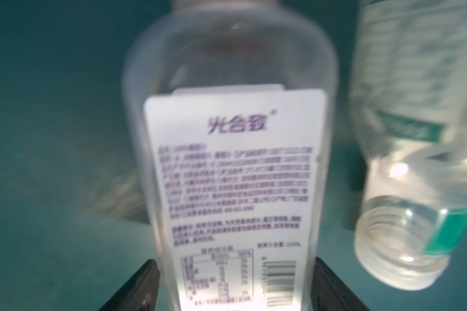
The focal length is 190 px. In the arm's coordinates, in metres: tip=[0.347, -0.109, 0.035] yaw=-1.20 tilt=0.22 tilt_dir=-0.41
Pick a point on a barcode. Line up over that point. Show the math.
Barcode: at (279, 271)
Spot straight below the gripper: (224, 231)
Error right in the picture ≈ 0.015 m
Error up in the picture ≈ 0.018 m, ignoring height (the point only appears below the landing spot because of the viewpoint)
Picture right, in the arm's axes = (cos(yaw), sin(yaw)) = (cos(-1.20), sin(-1.20)) = (0.362, -0.932)
Picture up, in the arm's axes = (-sin(yaw), cos(yaw)) = (0.932, 0.362)
Move = error right · picture right + error up · picture up = 0.015 · (0.362, -0.932) + 0.018 · (0.932, 0.362) = (0.022, -0.007) m
Target = tip + move = (0.347, -0.109) + (0.022, -0.007) = (0.369, -0.116) m
Length of the move = √(0.022² + (-0.007)²) = 0.023 m
Already lined up (within 0.02 m)? 0.023 ≥ 0.02, so no
